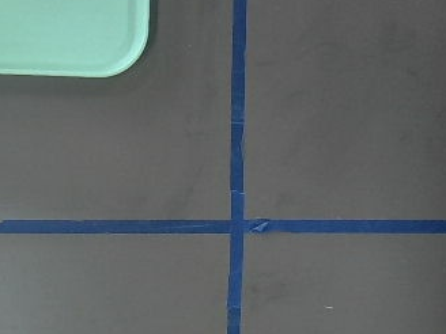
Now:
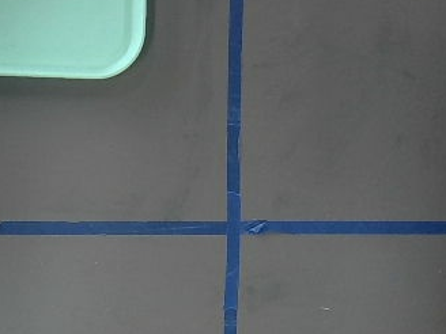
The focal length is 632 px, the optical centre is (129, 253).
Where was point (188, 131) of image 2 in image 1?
[191, 129]
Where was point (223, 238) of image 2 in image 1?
[227, 237]
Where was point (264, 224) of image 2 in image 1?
[268, 223]
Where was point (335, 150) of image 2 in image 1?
[339, 148]
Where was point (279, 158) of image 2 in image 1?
[283, 156]
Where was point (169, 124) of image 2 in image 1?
[172, 122]
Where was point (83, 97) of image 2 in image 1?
[86, 95]
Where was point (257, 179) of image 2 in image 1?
[261, 178]
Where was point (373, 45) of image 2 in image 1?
[377, 43]
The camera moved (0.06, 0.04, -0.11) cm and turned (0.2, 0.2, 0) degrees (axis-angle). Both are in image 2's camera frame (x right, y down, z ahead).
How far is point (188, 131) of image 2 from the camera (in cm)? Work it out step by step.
Same point in image 1: (191, 129)
Lens distortion: small
With the camera's turn undone = (191, 129) rotated by (-0.2, -0.2, 0) degrees = (189, 131)
Disparity in x = 189 − 188 = 1 px, too small to triangulate
Depth ≈ 46.5 cm
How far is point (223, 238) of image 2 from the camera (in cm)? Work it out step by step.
Same point in image 1: (227, 237)
Lens distortion: small
With the camera's turn undone = (227, 237) rotated by (-0.2, -0.2, 0) degrees = (225, 239)
Disparity in x = 225 − 223 = 2 px, too small to triangulate
Depth ≈ 47.3 cm
